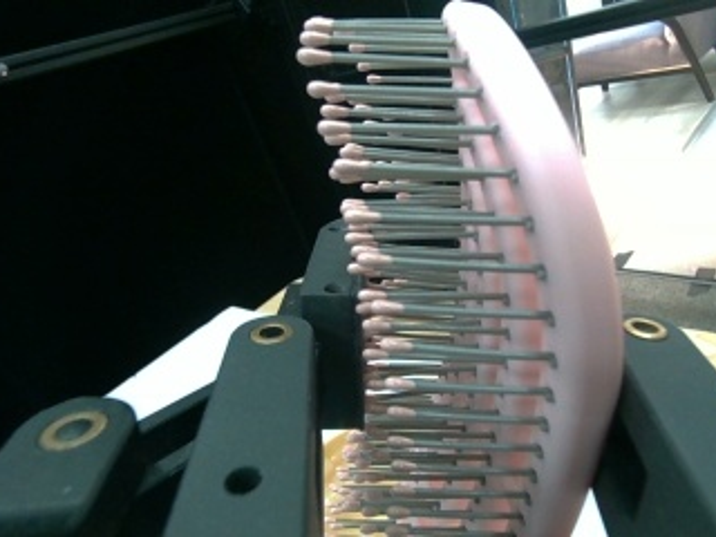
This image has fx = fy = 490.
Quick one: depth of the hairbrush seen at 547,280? 6.1 cm
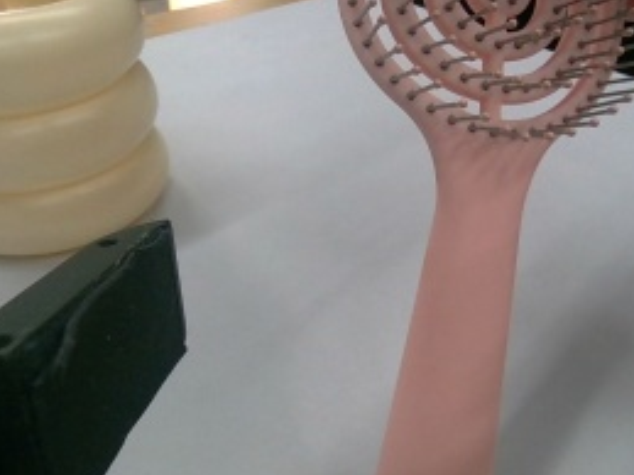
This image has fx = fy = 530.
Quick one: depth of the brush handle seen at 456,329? 11.9 cm
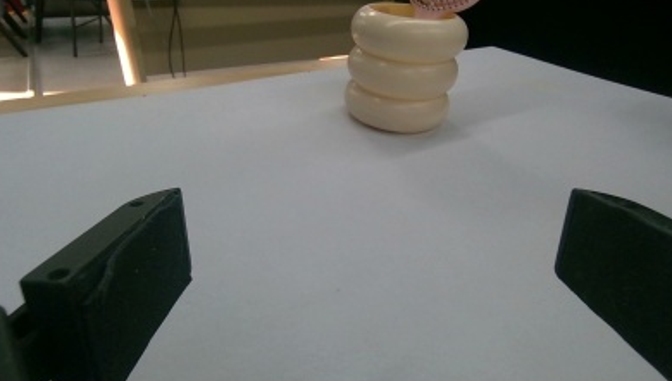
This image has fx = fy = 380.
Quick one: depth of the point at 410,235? 23.6 cm
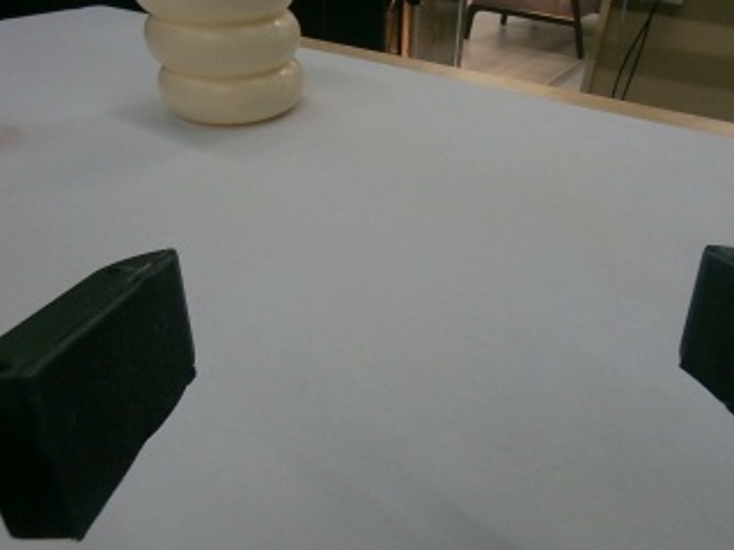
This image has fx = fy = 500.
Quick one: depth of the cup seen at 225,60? 32.3 cm
